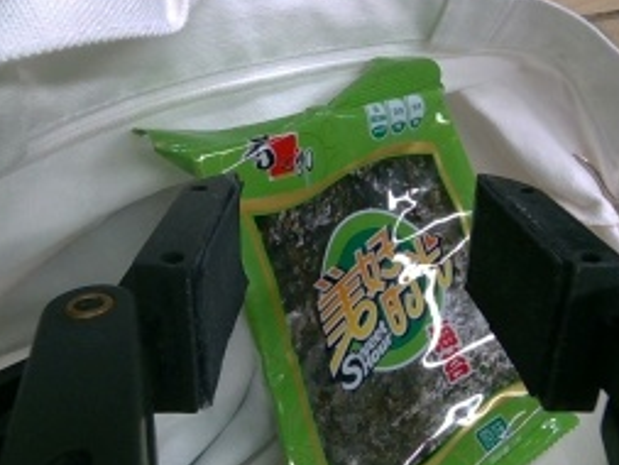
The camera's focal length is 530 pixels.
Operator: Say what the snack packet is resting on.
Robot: The snack packet is resting on white fabric.
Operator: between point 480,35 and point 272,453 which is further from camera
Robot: point 480,35
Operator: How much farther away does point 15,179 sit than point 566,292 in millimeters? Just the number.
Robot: 53
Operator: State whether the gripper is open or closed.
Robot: The gripper is open.
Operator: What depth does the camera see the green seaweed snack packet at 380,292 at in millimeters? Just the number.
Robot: 169
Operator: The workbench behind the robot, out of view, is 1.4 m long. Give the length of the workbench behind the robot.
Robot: 1.4 m
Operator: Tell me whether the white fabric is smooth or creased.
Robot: The white fabric is creased.
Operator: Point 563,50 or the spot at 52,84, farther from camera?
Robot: point 563,50
